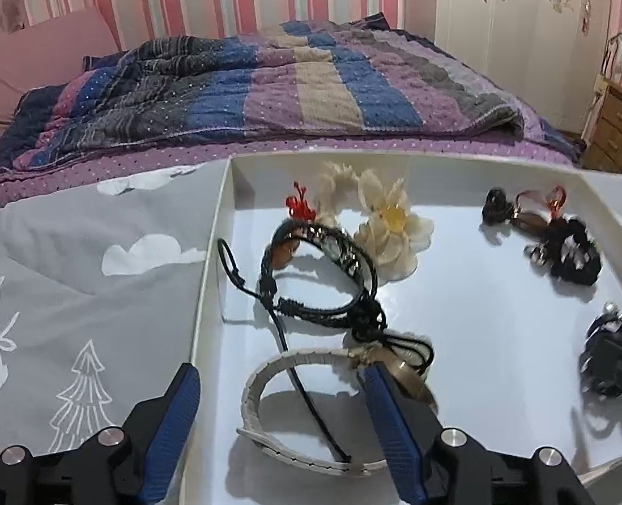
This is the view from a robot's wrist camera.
| sensor-to-surface at [400, 33] distance | 194.6 cm |
| the surface at [489, 382] or the surface at [374, 110] farther away | the surface at [374, 110] |
| range delta the surface at [511, 406] minus the surface at [237, 486] | 2.6 cm |
| the surface at [13, 352] camera depth | 15.9 cm |
| spatial distance the surface at [400, 33] to the surface at [237, 486] | 248.2 cm |
| the surface at [255, 244] depth (from camera) | 22.7 cm |
